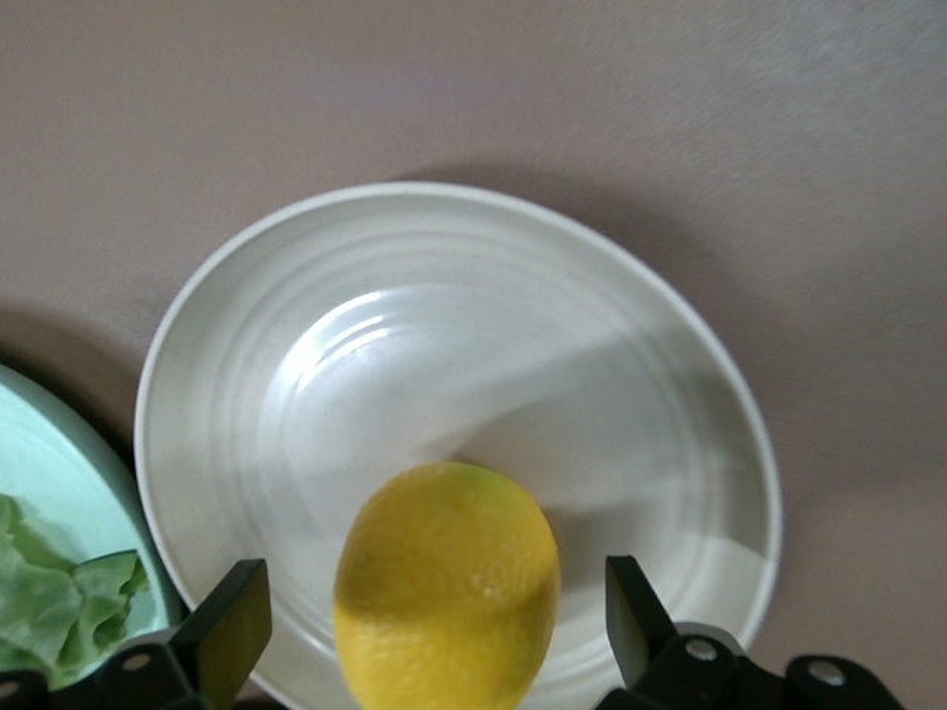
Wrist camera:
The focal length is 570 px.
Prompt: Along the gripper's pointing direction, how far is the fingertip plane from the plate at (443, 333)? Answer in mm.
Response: About 7 millimeters

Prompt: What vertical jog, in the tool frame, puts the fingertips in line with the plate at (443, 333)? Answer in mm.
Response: Up by 66 millimeters

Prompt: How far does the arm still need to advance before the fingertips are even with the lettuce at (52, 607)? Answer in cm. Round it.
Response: About 6 centimeters

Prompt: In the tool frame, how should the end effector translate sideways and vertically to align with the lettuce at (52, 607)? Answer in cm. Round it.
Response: Left by 16 centimeters; down by 5 centimeters

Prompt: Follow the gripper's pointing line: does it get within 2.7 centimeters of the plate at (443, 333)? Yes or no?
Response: No

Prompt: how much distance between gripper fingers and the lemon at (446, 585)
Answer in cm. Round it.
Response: About 3 centimeters

